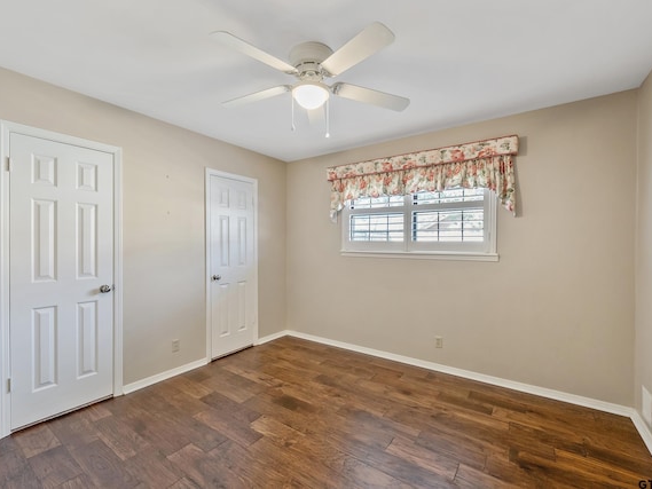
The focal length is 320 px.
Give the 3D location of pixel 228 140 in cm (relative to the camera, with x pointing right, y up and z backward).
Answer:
(-108, 115, -345)

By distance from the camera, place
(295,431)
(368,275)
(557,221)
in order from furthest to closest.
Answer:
(368,275) > (557,221) > (295,431)

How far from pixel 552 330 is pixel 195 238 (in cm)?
336

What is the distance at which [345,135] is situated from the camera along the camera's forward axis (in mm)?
3338

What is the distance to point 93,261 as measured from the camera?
2465 mm

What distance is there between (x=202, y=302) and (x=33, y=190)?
1.68 metres

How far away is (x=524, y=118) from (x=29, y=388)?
435cm

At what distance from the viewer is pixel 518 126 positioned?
9.10ft

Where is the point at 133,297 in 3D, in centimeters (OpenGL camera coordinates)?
(-169, -46, -272)

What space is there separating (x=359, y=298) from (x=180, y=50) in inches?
113

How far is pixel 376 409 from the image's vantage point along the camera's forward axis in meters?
2.47

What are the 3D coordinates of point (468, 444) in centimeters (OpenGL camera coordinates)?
(91, -129, -205)

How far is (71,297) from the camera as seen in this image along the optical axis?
7.73 feet

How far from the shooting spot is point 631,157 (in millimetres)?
2365

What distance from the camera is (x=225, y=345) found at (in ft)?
11.6

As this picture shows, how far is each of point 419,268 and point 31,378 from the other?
131 inches

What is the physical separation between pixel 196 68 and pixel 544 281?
3109 millimetres

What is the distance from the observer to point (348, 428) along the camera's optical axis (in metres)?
2.21

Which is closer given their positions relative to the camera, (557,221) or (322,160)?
(557,221)

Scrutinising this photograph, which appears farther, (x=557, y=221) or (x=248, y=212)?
(x=248, y=212)

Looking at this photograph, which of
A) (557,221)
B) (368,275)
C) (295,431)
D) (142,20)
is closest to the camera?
(142,20)

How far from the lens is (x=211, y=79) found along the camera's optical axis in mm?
2172

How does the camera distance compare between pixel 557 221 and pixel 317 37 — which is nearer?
pixel 317 37
